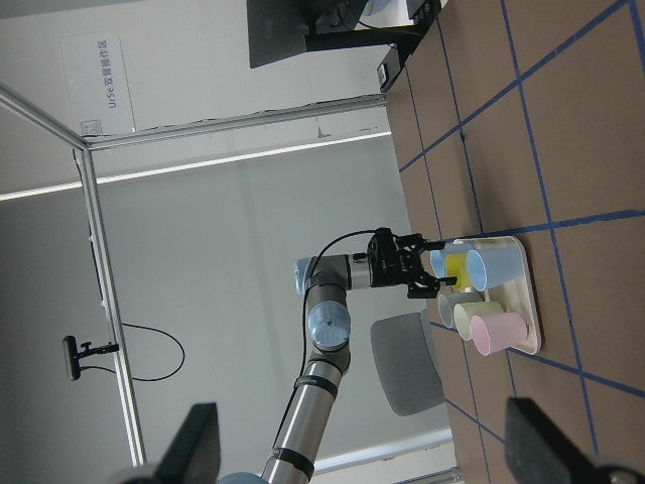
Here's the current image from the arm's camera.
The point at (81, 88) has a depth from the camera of 102 inches.
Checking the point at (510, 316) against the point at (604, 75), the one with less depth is the point at (604, 75).
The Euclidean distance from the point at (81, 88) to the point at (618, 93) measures 107 inches.
